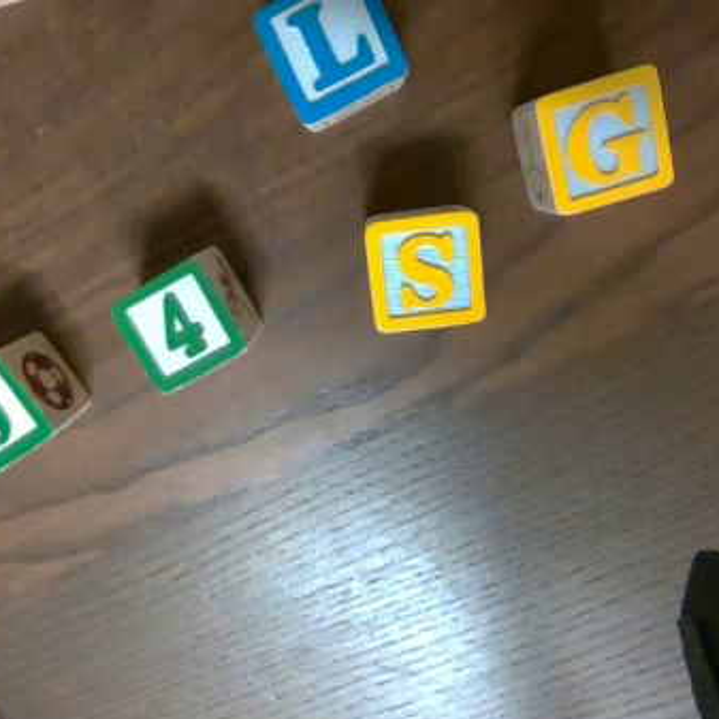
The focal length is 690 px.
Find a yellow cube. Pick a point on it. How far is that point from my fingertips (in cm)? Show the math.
Where the fingertips would meet: at (307, 635), depth ≈ 9.5 cm
Yellow cube: at (594, 139), depth ≈ 17.2 cm
Ahead = object depth - fingertip depth = 17.2 - 9.5 = 7.7 cm
Right of the fingertips ≈ 7.1 cm
Down from the fingertips ≈ -9.5 cm
Distance = √(ahead² + right² + down²) = √(7.7² + 7.1² + (-9.5)²) = 14.1 cm
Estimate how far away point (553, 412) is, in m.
0.225
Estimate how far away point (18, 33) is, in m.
0.204
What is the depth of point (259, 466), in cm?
23.8
